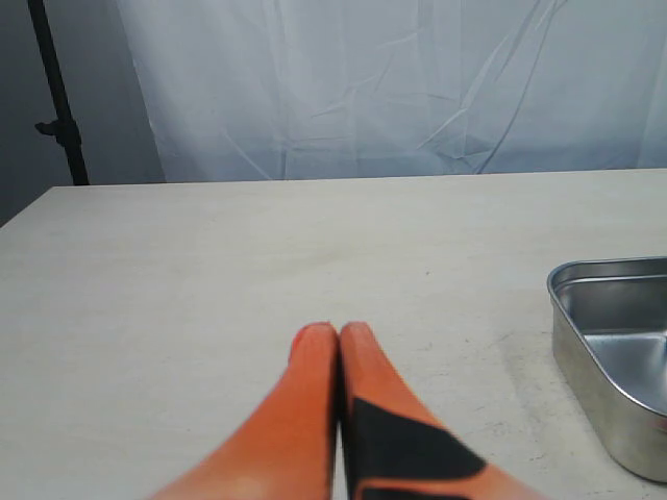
Query: closest to cam between the point at x=423, y=290 and the point at x=657, y=60?
Result: point at x=423, y=290
Query: Find the distance between the point at x=512, y=470 and the camera. (in inches)
Result: 12.1
Query: Is the point at x=183, y=320 at less than 30 inches from the camera? (yes/no)
Result: Yes.
Query: Tell me the distance from the camera to the point at x=568, y=166. (in inches)
Result: 29.3
Query: distance between the point at x=657, y=60 and the point at x=313, y=433, in inches?
Result: 30.2
Query: Estimate depth: the point at x=313, y=433. (in inches)
Result: 2.9
Query: What's the range from the camera to the point at x=67, y=476, in inches?
Result: 12.6
Query: I'm wondering how far the point at x=423, y=290 is from the point at x=512, y=470. (in inches)
Result: 7.2
